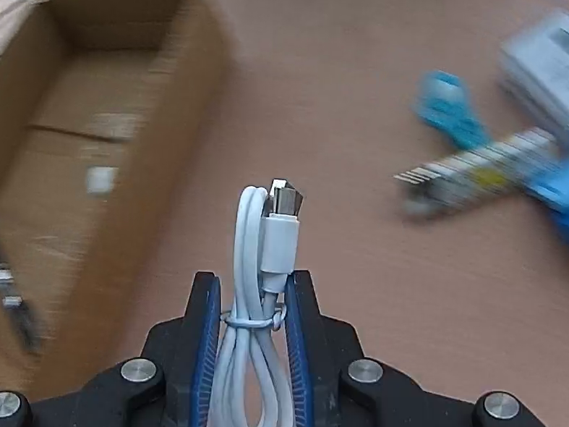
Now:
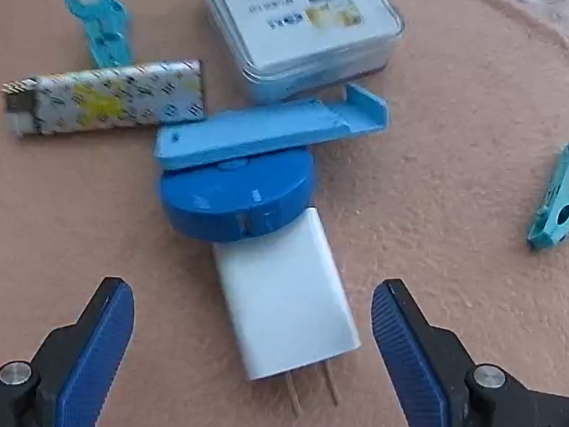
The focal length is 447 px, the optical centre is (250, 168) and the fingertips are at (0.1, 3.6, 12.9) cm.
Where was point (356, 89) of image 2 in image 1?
out of view
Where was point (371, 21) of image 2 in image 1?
out of view
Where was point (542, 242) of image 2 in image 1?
out of view
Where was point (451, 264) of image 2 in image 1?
out of view
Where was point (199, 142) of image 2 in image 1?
out of view
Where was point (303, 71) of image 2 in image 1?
out of view
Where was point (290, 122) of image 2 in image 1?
out of view
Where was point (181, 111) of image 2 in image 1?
[543, 170]
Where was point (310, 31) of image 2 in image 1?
out of view
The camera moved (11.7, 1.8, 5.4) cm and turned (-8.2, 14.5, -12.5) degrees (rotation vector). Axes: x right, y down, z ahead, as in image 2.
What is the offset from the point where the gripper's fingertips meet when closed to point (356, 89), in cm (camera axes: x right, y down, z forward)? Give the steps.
In image 1: out of view, so can't triangulate
Estimated depth ~ 16.2 cm
Right of the camera = (x - centre x) * depth / focal length = (356 - 250) * 16.2 / 447 = 3.8 cm
Down from the camera = (y - centre y) * depth / focal length = (89 - 168) * 16.2 / 447 = -2.9 cm
From the fingertips = (right, down, depth) - fingertips = (3.8, -2.9, 16.2) - (0.1, 3.6, 12.9) = (3.7, -6.5, 3.3) cm
Between the fingers? no
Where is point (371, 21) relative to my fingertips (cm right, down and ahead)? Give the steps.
In image 1: out of view, so can't triangulate
Estimated depth ~ 16.5 cm
Right of the camera ~ 4.7 cm
Down from the camera ~ -5.8 cm
From the fingertips = (right, down, depth) - fingertips = (4.7, -5.8, 16.5) - (0.1, 3.6, 12.9) = (4.6, -9.4, 3.6) cm
Between the fingers? no
